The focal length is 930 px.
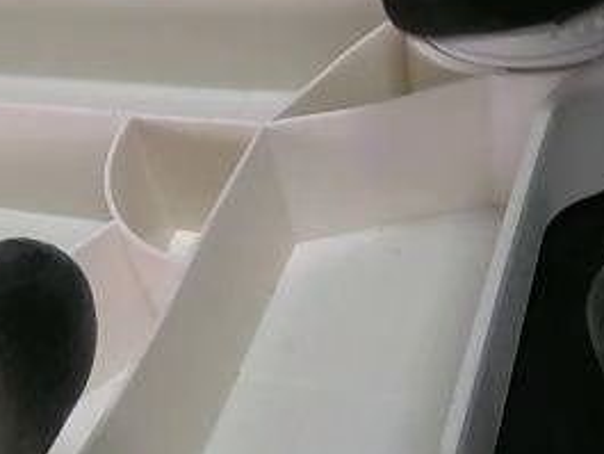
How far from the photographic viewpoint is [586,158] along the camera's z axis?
0.189 metres

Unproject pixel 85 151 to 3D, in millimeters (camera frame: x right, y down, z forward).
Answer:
(-49, -17, 207)

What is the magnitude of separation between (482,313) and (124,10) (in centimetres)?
12.5

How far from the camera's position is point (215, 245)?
17.0 cm

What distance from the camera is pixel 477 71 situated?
17.7 cm

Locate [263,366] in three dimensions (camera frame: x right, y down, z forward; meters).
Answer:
(-0.008, 0.028, 0.185)

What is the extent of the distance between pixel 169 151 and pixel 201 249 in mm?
37

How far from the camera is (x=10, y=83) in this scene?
9.66 inches

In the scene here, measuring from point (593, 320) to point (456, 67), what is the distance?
0.083 metres

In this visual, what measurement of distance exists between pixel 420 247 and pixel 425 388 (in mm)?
37

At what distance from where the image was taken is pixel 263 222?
0.186m

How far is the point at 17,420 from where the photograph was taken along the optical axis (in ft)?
0.265

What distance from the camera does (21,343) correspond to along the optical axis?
0.082 meters

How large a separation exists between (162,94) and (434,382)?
0.345ft

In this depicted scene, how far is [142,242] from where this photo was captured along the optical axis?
0.624ft

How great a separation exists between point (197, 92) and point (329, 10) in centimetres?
4.5

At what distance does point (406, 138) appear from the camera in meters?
0.185

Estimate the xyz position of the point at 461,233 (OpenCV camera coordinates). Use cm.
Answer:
(3.4, 0.2, 19.9)
